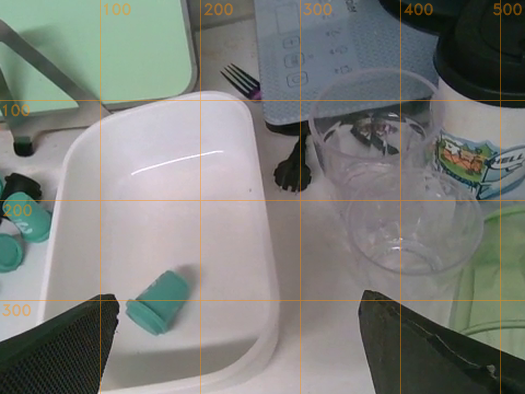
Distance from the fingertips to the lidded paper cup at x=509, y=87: 203 millimeters.
